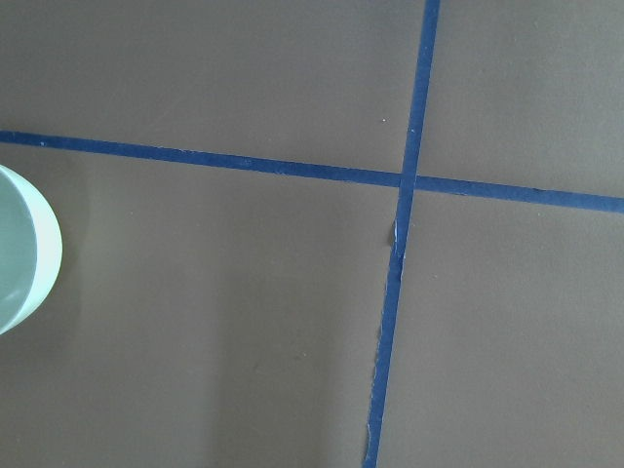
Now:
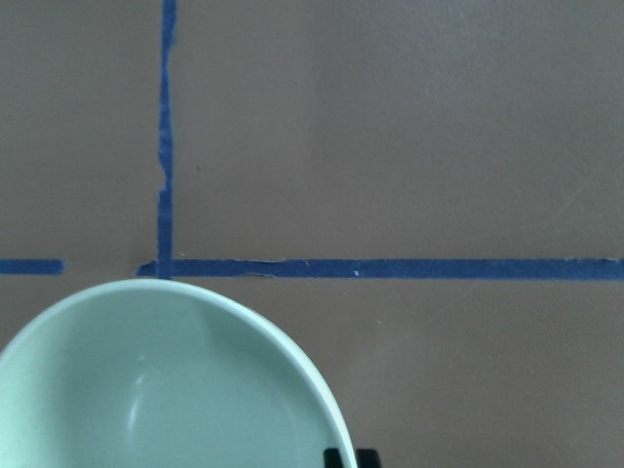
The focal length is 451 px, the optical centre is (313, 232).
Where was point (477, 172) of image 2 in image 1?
[119, 87]
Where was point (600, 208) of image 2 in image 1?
[182, 118]
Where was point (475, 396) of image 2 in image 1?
[100, 227]
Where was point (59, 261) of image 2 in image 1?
out of view
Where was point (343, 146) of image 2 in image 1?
[44, 58]
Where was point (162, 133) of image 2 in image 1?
out of view
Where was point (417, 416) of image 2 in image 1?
[66, 237]
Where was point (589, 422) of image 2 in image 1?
[158, 246]
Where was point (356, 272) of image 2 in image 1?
[42, 143]
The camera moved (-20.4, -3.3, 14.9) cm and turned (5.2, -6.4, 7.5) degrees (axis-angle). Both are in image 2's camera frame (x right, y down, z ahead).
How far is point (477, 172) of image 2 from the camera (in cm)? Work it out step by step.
Match in image 1: (119, 87)
Lens distortion: small
With the camera's turn undone = (119, 87) rotated by (-5.2, 6.4, -7.5) degrees = (166, 157)
Parallax in x = 166 - 477 = -311 px
Pixels from centre = 166 - 313 = -147 px
Depth = (focal length · move right - pixels from centre · move ahead) / parallax = (451 · (-20.4) - (-147) · 14.9) / (-311) = (-9200.4 - (-2190.3)) / (-311) = -7010.1 / (-311) = 22.5 cm
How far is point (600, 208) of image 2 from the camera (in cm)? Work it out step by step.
Match in image 1: (182, 118)
Lens distortion: small
With the camera's turn undone = (182, 118) rotated by (-5.2, 6.4, -7.5) degrees = (226, 177)
Parallax in x = 226 - 600 = -374 px
Pixels from centre = 226 - 313 = -87 px
Depth = (focal length · move right - pixels from centre · move ahead) / parallax = (451 · (-20.4) - (-87) · 14.9) / (-374) = (-9200.4 - (-1296.3)) / (-374) = -7904.1 / (-374) = 21.1 cm
